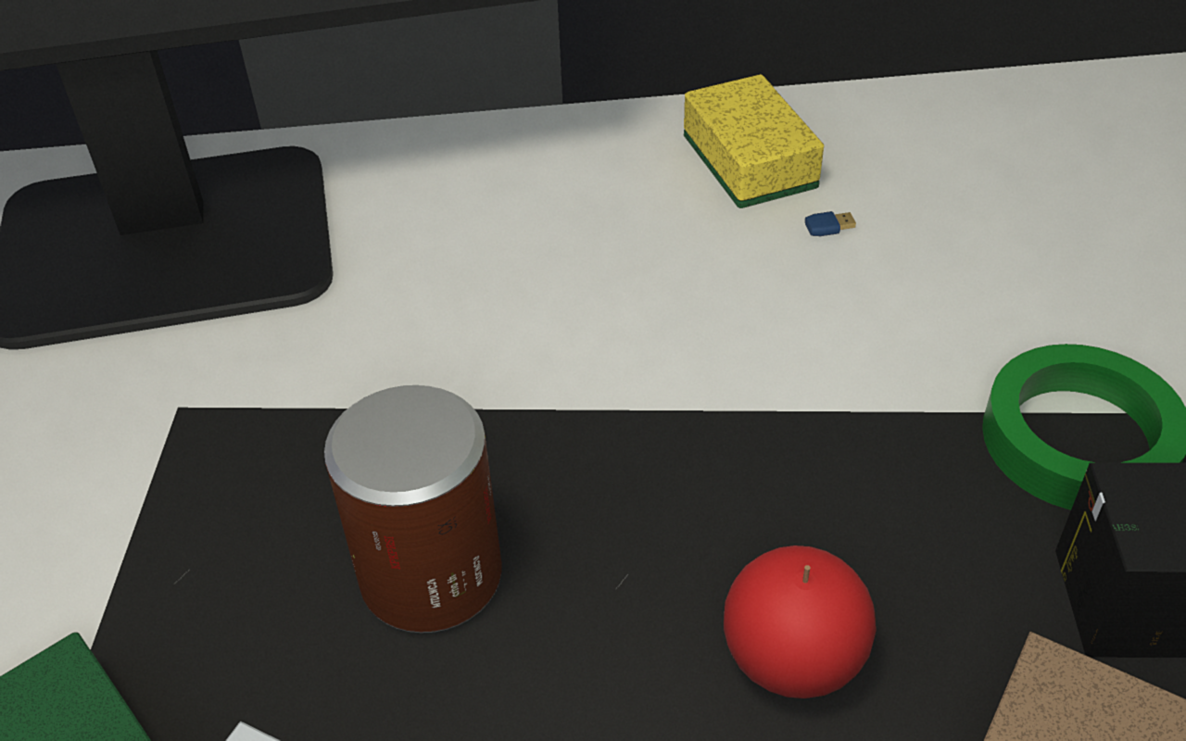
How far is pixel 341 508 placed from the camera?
1.924 ft

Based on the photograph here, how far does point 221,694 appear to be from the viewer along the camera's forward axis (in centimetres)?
61.6

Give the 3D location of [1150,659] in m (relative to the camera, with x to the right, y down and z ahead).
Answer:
(0.271, 0.141, 0.615)

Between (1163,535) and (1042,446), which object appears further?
(1042,446)

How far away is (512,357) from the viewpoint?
77.6 cm

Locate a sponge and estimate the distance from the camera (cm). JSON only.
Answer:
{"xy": [752, 141], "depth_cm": 86.4}

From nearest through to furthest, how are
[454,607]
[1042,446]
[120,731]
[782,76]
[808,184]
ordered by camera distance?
[120,731], [454,607], [1042,446], [808,184], [782,76]

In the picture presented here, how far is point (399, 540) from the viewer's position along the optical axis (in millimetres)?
578

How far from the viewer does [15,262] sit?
2.745ft

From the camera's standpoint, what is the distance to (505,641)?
2.075 feet

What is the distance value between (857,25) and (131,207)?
201.8 cm

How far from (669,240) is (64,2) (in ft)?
1.298

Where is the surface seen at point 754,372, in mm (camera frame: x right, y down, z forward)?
(97, 1, 761)

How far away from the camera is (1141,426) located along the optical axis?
28.35 inches

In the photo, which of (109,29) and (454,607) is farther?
(109,29)

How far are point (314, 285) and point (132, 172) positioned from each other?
5.59 inches

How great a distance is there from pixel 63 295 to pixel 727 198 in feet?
1.460

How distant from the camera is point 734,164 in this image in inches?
33.72
